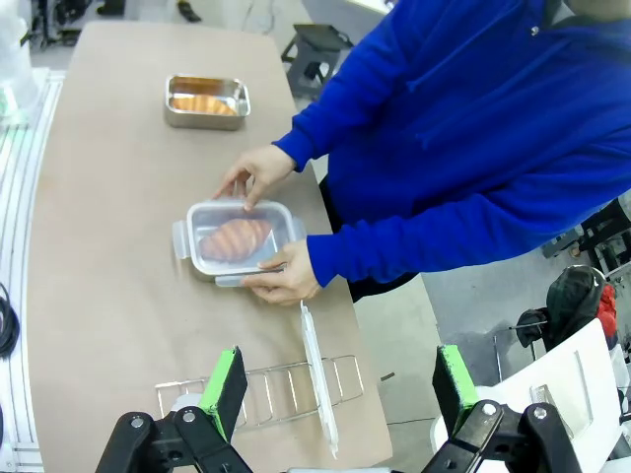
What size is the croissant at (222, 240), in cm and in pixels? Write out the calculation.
True size ~ 11.7 cm
Opposite edges: (200, 240), (264, 240)
Apparent size = 264 - 200 = 64 px
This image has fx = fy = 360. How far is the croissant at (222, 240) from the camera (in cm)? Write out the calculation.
Distance = focal length * true size / apparent size = 360 * 11.7 / 64 = 65.8 cm
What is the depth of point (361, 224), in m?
0.551
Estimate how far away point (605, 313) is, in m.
1.435
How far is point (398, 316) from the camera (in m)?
1.840
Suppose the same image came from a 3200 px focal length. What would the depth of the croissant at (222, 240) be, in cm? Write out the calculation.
Distance = focal length * true size / apparent size = 3200 * 11.7 / 64 = 585.0 cm
